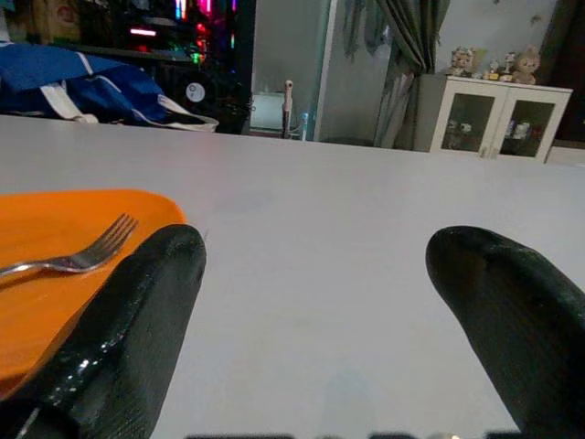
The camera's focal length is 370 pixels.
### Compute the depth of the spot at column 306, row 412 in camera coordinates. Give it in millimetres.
158 mm.

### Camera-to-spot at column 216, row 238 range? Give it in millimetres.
291 mm.

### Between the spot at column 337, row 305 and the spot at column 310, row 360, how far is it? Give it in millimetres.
52 mm.

